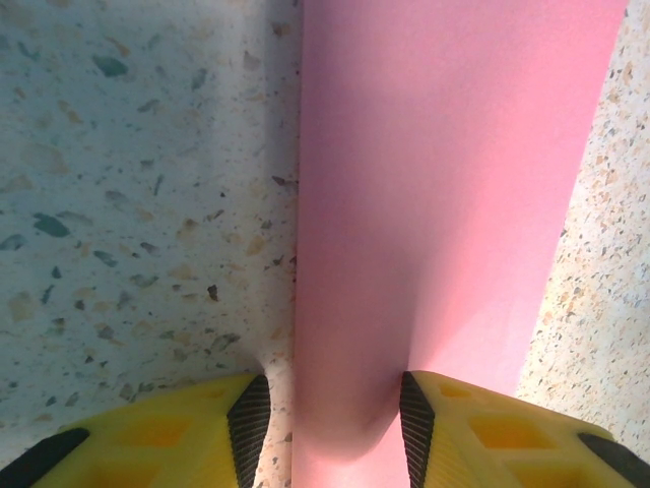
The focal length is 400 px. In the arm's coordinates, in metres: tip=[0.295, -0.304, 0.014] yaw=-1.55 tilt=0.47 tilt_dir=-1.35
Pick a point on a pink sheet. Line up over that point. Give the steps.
Pink sheet: pixel (448, 109)
Going straight down, the gripper lands at: (323, 379)
Offset right in the picture ≈ 0.030 m
Offset up in the picture ≈ 0.061 m
Picture right, in the arm's axes = (cos(yaw), sin(yaw)) = (cos(-1.55), sin(-1.55)) = (0.021, -1.000)
Picture up, in the arm's axes = (-sin(yaw), cos(yaw)) = (1.000, 0.021)
Move = offset right × picture right + offset up × picture up = 0.030 × (0.021, -1.000) + 0.061 × (1.000, 0.021) = (0.062, -0.029) m
Goal = tip + move = (0.295, -0.304) + (0.062, -0.029) = (0.357, -0.333) m
Length of the move = √(0.062² + (-0.029)²) = 0.068 m
Lined up to begin with (within 0.02 m)? 0.068 ≥ 0.02, so no
